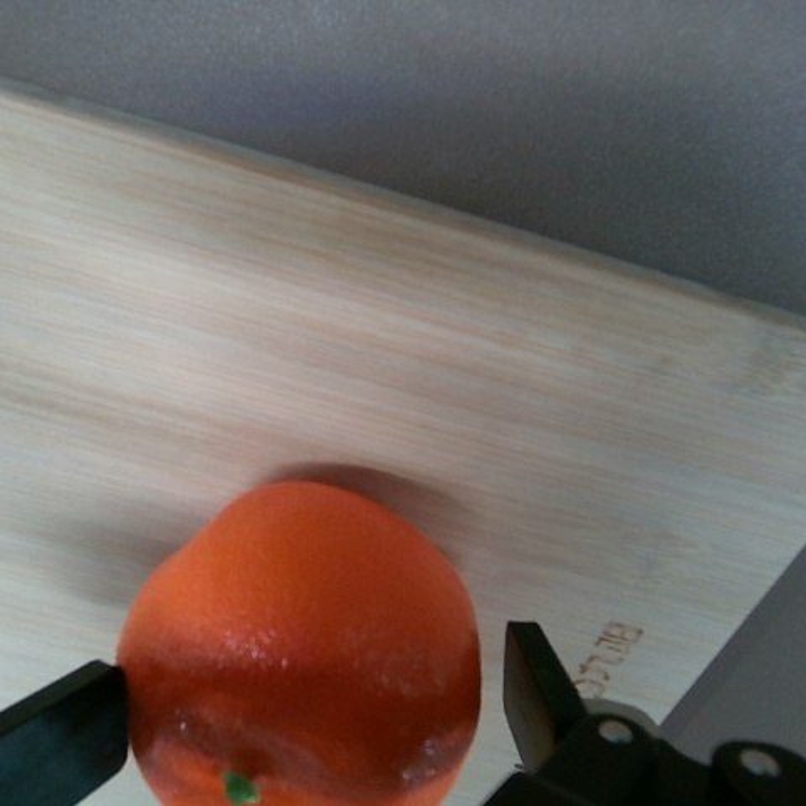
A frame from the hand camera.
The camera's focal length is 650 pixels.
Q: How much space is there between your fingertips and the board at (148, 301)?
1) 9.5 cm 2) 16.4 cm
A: 1
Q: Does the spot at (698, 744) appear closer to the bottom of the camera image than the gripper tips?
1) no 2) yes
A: 2
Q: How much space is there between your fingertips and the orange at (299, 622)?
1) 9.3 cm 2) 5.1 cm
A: 2
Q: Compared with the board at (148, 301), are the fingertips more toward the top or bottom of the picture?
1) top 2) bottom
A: 2
